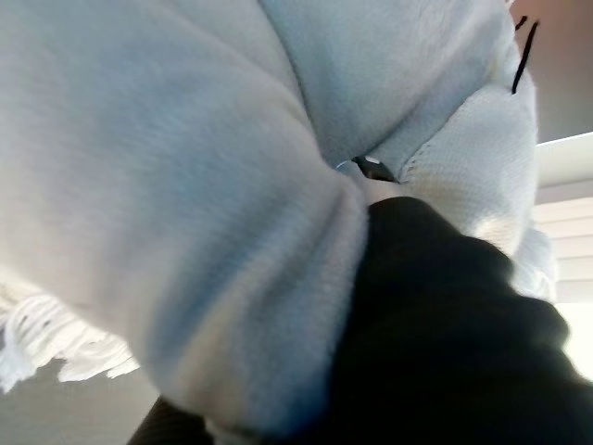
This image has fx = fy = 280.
The distance from the camera to the point at (533, 36) is 590mm.
Of the point at (227, 237) and the point at (545, 98), the camera is closer to the point at (227, 237).
In this photo, of the point at (184, 201) and the point at (436, 120), the more distant one is the point at (436, 120).
The straight-line distance between the point at (436, 120) and the point at (533, 36) is 785mm.
